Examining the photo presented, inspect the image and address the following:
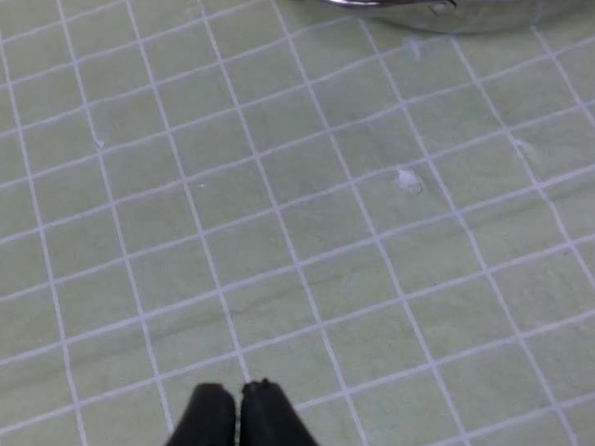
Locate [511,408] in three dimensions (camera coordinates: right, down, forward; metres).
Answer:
(0.106, 0.093, 0.379)

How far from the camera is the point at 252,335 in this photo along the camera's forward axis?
401 millimetres

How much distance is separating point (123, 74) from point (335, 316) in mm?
221

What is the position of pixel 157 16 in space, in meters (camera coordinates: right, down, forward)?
(-0.097, -0.143, 0.510)

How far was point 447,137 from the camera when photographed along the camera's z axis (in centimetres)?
45.4

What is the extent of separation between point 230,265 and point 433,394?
0.428 feet

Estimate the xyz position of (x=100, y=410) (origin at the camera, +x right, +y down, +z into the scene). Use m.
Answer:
(-0.106, 0.102, 0.385)

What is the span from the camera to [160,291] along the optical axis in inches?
16.36

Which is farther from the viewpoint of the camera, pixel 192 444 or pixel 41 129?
pixel 41 129

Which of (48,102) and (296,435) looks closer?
(296,435)

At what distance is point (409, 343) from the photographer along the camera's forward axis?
39.6 centimetres

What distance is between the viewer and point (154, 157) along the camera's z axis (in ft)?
1.50

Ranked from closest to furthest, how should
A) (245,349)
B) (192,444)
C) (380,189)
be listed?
(192,444)
(245,349)
(380,189)

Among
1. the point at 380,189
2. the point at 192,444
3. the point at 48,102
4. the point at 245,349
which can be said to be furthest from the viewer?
the point at 48,102

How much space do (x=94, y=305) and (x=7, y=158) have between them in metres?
0.12

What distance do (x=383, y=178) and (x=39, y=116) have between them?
22.8 cm

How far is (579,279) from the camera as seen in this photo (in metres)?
0.41

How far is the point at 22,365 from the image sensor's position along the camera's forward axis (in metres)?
0.40

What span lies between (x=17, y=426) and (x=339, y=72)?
0.29m

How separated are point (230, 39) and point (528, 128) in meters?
0.20

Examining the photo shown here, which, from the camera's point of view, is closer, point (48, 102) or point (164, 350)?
point (164, 350)

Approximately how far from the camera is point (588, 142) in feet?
1.47

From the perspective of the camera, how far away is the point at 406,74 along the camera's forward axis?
1.564ft
